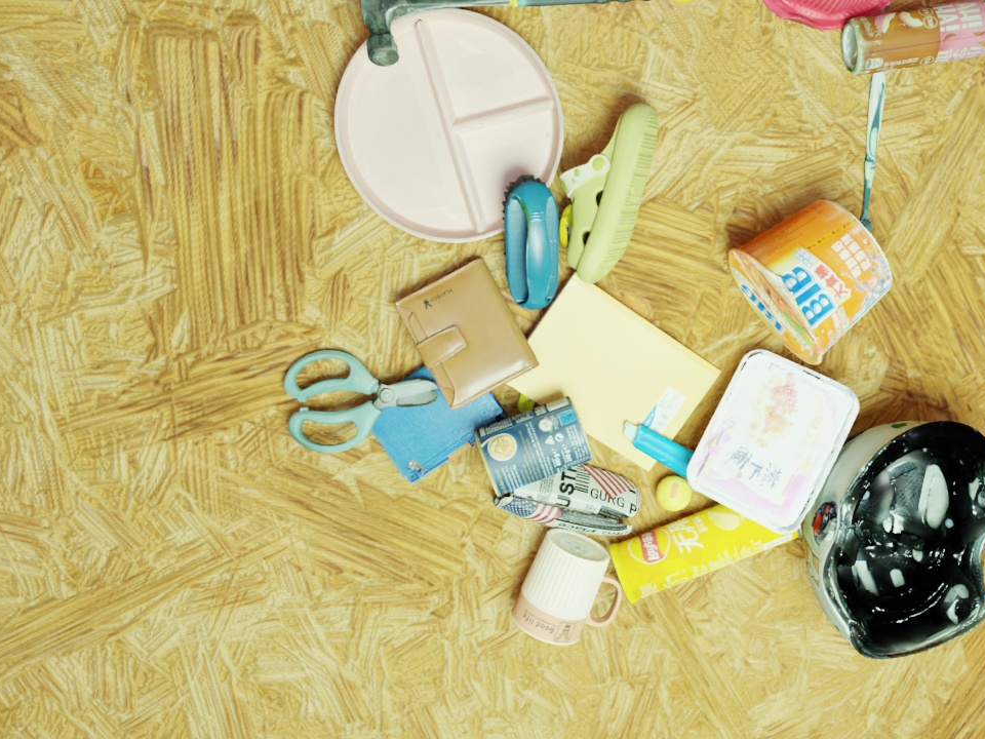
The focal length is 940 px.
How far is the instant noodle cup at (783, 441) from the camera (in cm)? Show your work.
Edges: (809, 368), (737, 512)
Actual span ≈ 17.7 cm
Span in pixels = √((809 - 737)² + (512 - 368)²) = 161 px
Distance from the camera = focal length × actual span / span in pixels = 940 × 17.7 / 161 = 103.3 cm
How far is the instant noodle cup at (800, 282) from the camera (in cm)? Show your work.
Edges: (729, 250), (822, 359)
Actual span ≈ 14.9 cm
Span in pixels = √((822 - 729)² + (359 - 250)²) = 143 px
Distance from the camera = focal length × actual span / span in pixels = 940 × 14.9 / 143 = 97.9 cm
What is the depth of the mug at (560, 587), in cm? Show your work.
Edges: (595, 540), (548, 643)
Actual span ≈ 13.0 cm
Span in pixels = √((595 - 548)² + (643 - 540)²) = 113 px
Distance from the camera = focal length × actual span / span in pixels = 940 × 13.0 / 113 = 108.1 cm
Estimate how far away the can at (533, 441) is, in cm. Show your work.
Edges: (484, 463), (582, 427)
Actual span ≈ 11.1 cm
Span in pixels = √((582 - 484)² + (463 - 427)²) = 104 px
Distance from the camera = focal length × actual span / span in pixels = 940 × 11.1 / 104 = 100.3 cm
